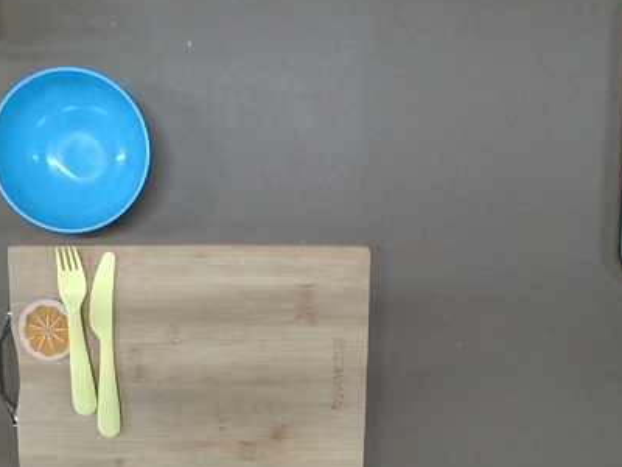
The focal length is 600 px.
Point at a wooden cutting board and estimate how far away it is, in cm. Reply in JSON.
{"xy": [241, 341], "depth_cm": 54.8}
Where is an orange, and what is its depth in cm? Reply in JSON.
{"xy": [44, 318], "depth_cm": 54.9}
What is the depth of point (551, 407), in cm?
56.2
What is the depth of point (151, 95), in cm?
53.4
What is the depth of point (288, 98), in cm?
53.1
